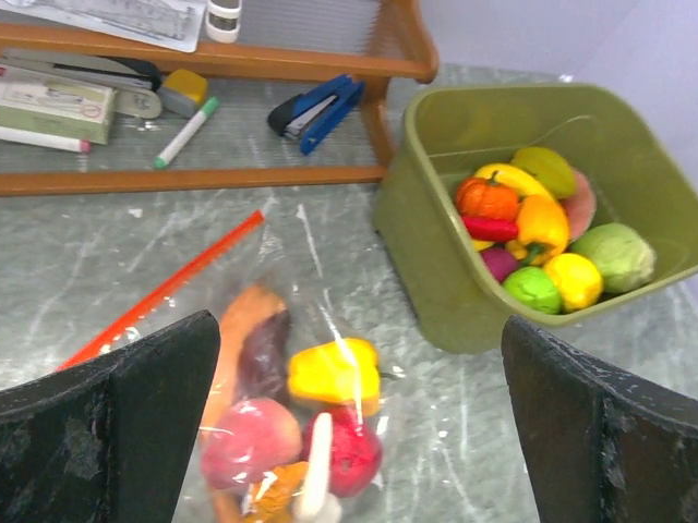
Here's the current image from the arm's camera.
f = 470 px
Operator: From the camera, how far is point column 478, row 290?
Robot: 40.6 centimeters
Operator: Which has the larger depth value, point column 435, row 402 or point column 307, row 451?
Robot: point column 435, row 402
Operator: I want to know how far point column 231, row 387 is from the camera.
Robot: 42.0 centimeters
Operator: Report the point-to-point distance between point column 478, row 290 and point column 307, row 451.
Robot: 19.5 centimeters
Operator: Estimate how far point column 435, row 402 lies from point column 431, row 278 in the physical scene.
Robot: 14.2 centimeters
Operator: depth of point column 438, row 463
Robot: 47.7 centimeters
